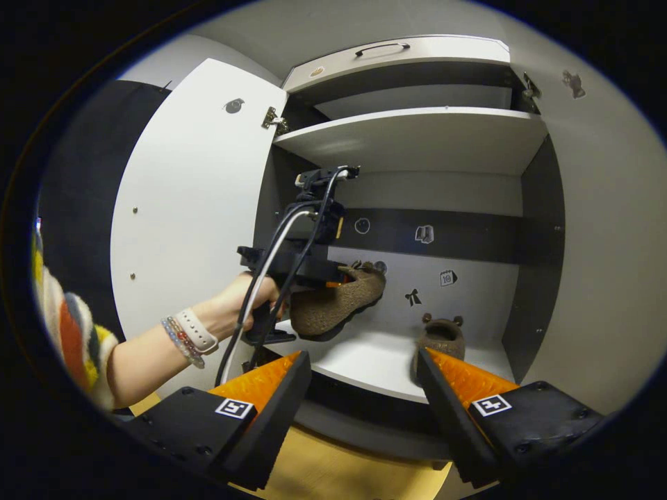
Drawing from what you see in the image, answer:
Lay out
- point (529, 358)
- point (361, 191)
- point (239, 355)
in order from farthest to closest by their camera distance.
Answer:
1. point (361, 191)
2. point (239, 355)
3. point (529, 358)

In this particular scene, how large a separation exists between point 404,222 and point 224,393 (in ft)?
1.682

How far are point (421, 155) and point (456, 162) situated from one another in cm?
8.0

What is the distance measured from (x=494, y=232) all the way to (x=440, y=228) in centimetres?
12.8

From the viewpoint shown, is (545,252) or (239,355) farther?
(239,355)

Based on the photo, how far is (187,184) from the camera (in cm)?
27.5

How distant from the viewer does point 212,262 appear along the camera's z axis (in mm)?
333

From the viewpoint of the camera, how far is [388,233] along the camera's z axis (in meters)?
0.531

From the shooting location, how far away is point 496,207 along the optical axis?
1.269 feet

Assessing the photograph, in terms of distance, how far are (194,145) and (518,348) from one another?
0.664 metres

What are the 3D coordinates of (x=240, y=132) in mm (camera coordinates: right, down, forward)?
(-182, -247, 332)

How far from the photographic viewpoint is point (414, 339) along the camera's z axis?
0.427 m

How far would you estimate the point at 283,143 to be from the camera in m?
0.419

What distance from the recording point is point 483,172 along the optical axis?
15.63 inches

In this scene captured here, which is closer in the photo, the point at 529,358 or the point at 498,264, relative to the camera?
the point at 529,358

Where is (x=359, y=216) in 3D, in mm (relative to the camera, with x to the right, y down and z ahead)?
(68, -102, 576)

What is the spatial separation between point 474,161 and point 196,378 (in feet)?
2.401

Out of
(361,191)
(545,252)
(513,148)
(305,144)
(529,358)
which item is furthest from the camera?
(361,191)

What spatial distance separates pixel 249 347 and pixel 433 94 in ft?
2.430

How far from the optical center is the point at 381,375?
0.286 meters

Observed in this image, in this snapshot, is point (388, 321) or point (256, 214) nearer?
point (256, 214)

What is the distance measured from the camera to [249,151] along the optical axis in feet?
1.184

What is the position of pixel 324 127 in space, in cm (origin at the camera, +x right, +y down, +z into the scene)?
(-2.5, -25.3, 34.5)
